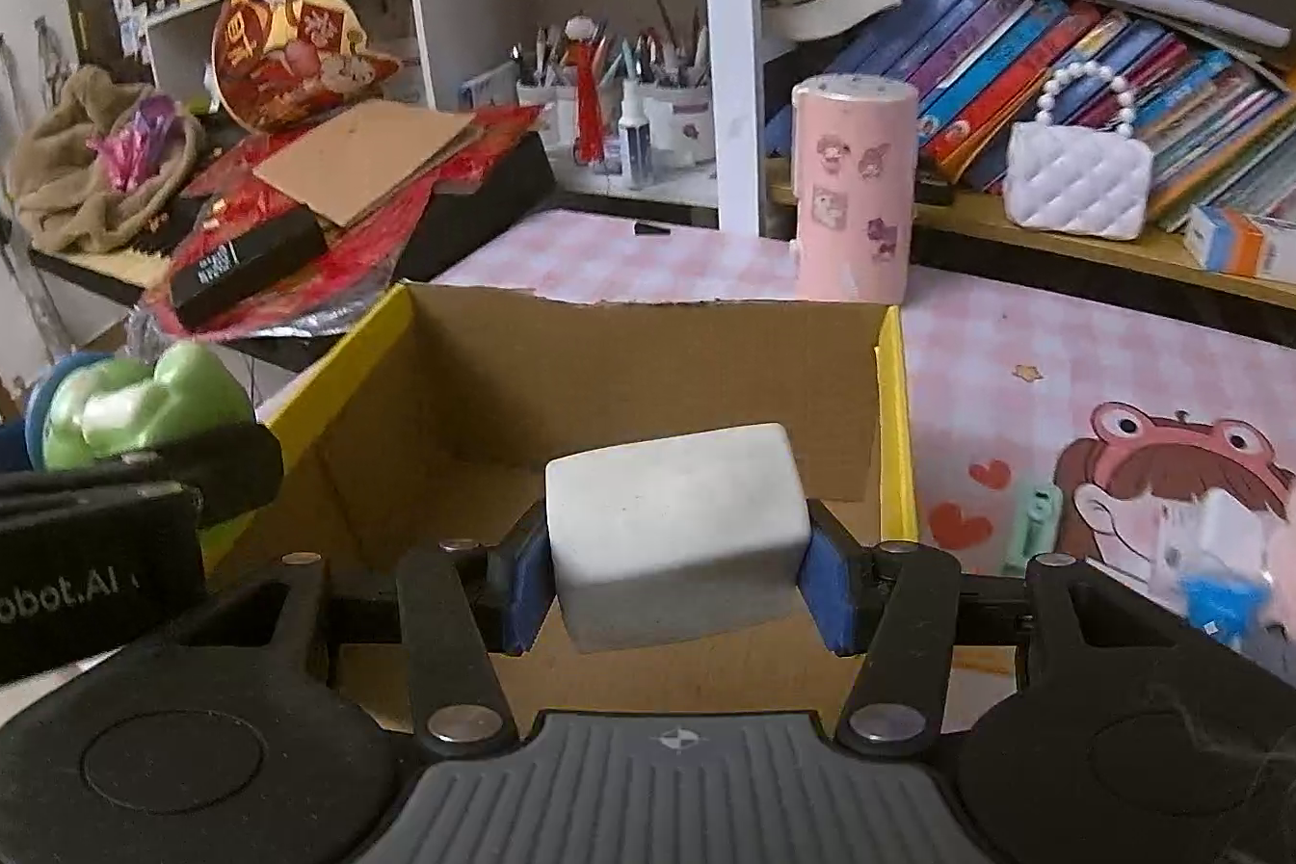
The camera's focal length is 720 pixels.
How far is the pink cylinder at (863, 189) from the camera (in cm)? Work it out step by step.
Actual span: about 8.7 cm
Edges: (792, 187), (914, 191)
Apparent span = sqrt((914 - 792)^2 + (191 - 187)^2) = 122 px
Distance from the camera = focal length * actual span / apparent span = 720 * 8.7 / 122 = 51.3 cm
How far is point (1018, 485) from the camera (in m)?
0.368
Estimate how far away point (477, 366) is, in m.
0.368
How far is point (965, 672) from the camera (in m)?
0.271
